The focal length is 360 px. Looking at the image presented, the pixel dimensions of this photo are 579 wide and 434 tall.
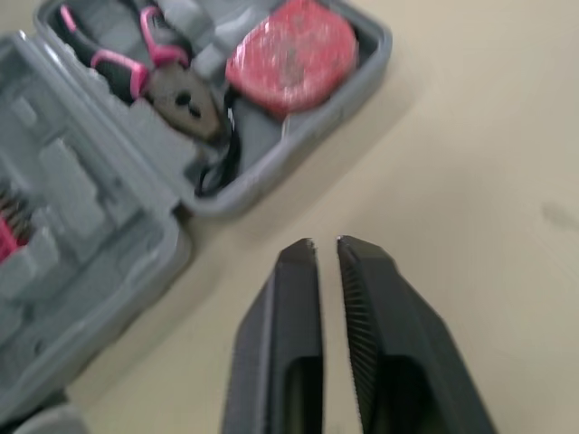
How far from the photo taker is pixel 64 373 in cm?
15.0

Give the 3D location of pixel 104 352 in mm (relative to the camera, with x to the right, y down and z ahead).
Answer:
(-85, 61, 163)

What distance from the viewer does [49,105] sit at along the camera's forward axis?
0.212 m

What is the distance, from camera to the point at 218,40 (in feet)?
0.626

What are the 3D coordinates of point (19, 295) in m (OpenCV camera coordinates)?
(-0.122, 0.035, 0.160)

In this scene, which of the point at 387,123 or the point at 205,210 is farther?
the point at 387,123

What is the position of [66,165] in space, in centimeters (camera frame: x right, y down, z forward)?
(-11.4, -2.7, 18.0)

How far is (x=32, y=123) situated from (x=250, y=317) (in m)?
0.209

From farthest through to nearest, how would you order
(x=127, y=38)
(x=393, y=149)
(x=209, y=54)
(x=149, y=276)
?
(x=127, y=38), (x=209, y=54), (x=393, y=149), (x=149, y=276)

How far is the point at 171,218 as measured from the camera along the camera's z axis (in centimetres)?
15.3

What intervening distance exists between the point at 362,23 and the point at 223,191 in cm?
10.4

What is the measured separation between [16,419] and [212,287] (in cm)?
9.6

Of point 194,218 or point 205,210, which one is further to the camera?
point 194,218

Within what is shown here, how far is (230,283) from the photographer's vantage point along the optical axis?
162mm

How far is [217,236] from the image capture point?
172 millimetres

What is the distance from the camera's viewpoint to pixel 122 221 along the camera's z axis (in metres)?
0.168

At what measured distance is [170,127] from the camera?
0.588 feet

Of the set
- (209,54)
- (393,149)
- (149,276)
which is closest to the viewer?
(149,276)

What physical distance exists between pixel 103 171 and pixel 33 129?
6.8 cm

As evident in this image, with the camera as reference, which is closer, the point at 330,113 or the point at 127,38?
the point at 330,113

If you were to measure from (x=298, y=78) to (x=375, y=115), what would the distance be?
0.140ft

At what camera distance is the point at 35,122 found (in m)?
0.205

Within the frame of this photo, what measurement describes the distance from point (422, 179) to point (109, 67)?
17.8 centimetres
